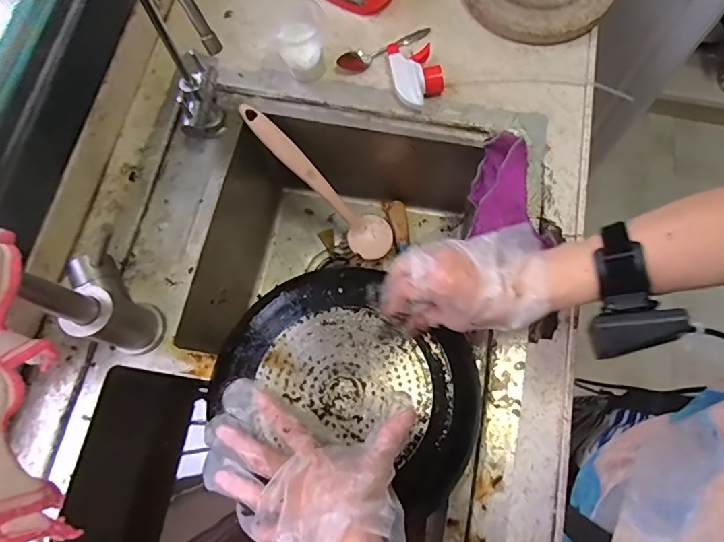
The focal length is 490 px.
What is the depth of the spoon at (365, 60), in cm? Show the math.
Opposite edges: (335, 62), (429, 32)
True size across the view ≈ 12.4 cm
Size in the image = √((429 - 335)² + (62 - 32)²) = 99 px
Depth = focal length × true size / size in the image = 490 × 12.4 / 99 = 61.4 cm
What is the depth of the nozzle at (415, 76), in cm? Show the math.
Opposite edges: (400, 51), (411, 108)
True size across the view ≈ 7.2 cm
Size in the image = √((411 - 400)² + (108 - 51)²) = 58 px
Depth = focal length × true size / size in the image = 490 × 7.2 / 58 = 60.8 cm
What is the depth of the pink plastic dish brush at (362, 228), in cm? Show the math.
Opposite edges: (239, 105), (387, 253)
True size across the view ≈ 28.0 cm
Size in the image = √((387 - 239)² + (253 - 105)²) = 209 px
Depth = focal length × true size / size in the image = 490 × 28.0 / 209 = 65.6 cm
